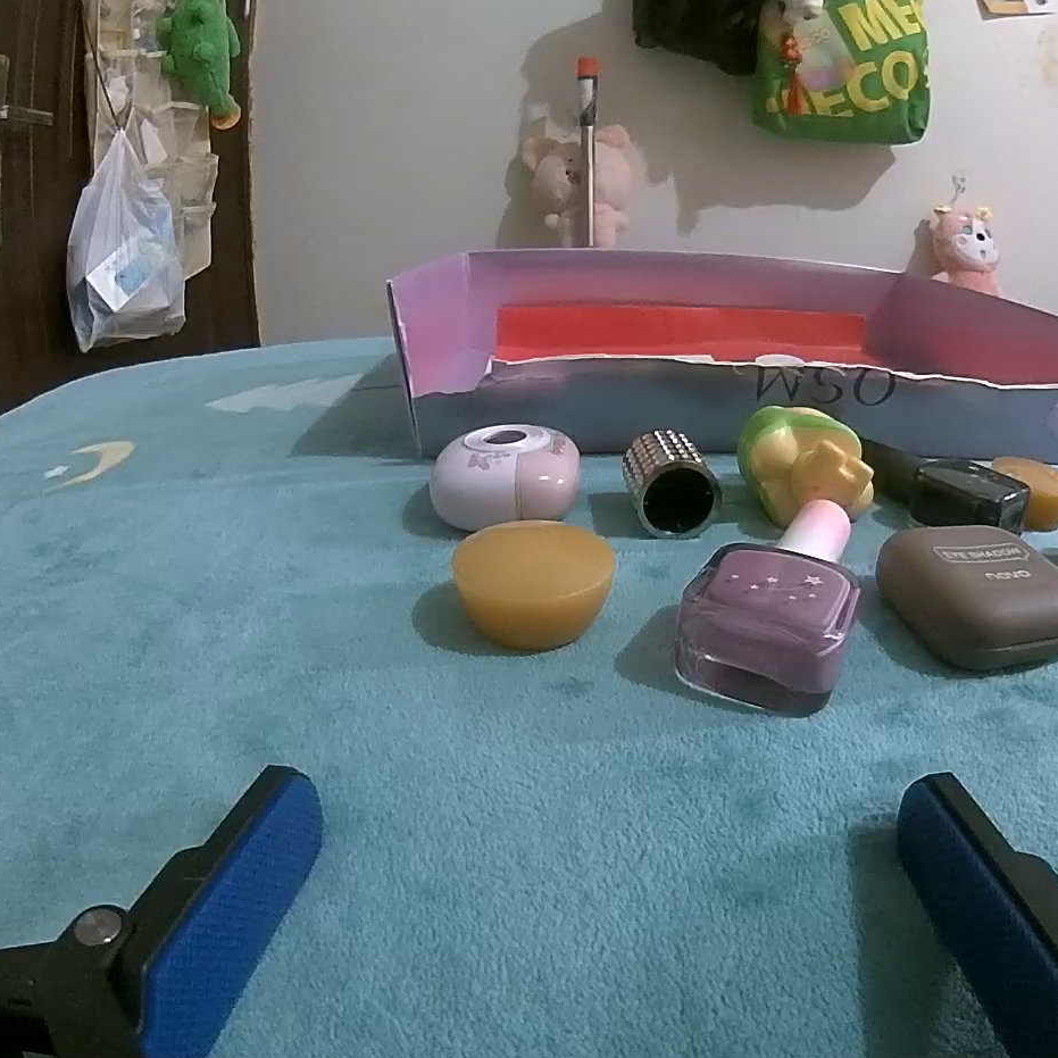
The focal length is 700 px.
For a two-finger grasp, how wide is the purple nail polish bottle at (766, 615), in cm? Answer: Maybe 3.4 cm.
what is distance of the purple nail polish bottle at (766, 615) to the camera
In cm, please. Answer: Looks like 13.6 cm.
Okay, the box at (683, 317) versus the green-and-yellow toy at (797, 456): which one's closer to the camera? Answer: Closer: the green-and-yellow toy
